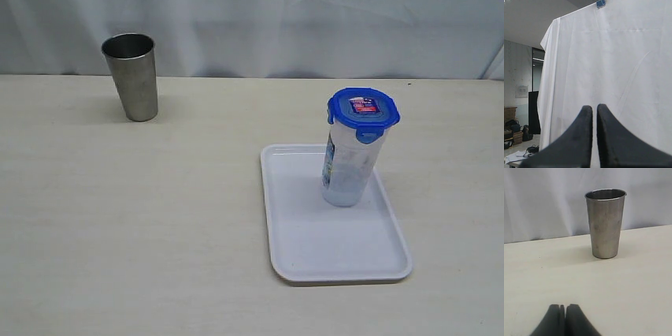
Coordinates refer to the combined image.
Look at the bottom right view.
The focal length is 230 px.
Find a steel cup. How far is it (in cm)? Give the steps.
Position in the image: (606, 223)
Edge pixels: (605, 189), (605, 258)
Size in pixels = 258 - 189 = 69 px
Real size ≈ 16.0 cm
Depth = focal length · real size / size in pixels = 230 · 16.0 / 69 = 53.3 cm
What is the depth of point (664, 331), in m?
0.346
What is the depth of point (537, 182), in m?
0.605
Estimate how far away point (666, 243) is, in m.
0.583
